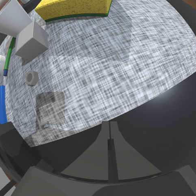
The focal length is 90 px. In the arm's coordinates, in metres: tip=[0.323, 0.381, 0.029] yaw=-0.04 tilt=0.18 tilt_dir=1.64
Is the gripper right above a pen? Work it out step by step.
Pen: pixel (7, 65)
Going straight down, the gripper lands at: (109, 124)
Gap right in the picture ≈ -0.212 m
Gap up in the picture ≈ 0.094 m
Picture right, in the arm's axes = (cos(yaw), sin(yaw)) = (cos(-0.04), sin(-0.04)) = (0.999, -0.040)
Picture up, in the arm's axes = (-sin(yaw), cos(yaw)) = (0.040, 0.999)
Move = gap right * picture right + gap up * picture up = -0.212 * (0.999, -0.040) + 0.094 * (0.040, 0.999) = (-0.208, 0.102) m
Target = tip + move = (0.323, 0.381) + (-0.208, 0.102) = (0.115, 0.483) m
Length of the move = sqrt((-0.208)^2 + 0.102^2) = 0.232 m
Lined up (within 0.02 m)? 0.232 >= 0.02, so no
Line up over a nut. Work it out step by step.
Nut: pixel (30, 77)
Going straight down, the gripper lands at: (109, 124)
Gap right in the picture ≈ -0.117 m
Gap up in the picture ≈ 0.059 m
Picture right, in the arm's axes = (cos(yaw), sin(yaw)) = (cos(-0.04), sin(-0.04)) = (0.999, -0.040)
Picture up, in the arm's axes = (-sin(yaw), cos(yaw)) = (0.040, 0.999)
Move = gap right * picture right + gap up * picture up = -0.117 * (0.999, -0.040) + 0.059 * (0.040, 0.999) = (-0.115, 0.064) m
Target = tip + move = (0.323, 0.381) + (-0.115, 0.064) = (0.208, 0.445) m
Length of the move = sqrt((-0.115)^2 + 0.064^2) = 0.132 m
Lined up before the move (within 0.02 m)? 0.132 >= 0.02, so no
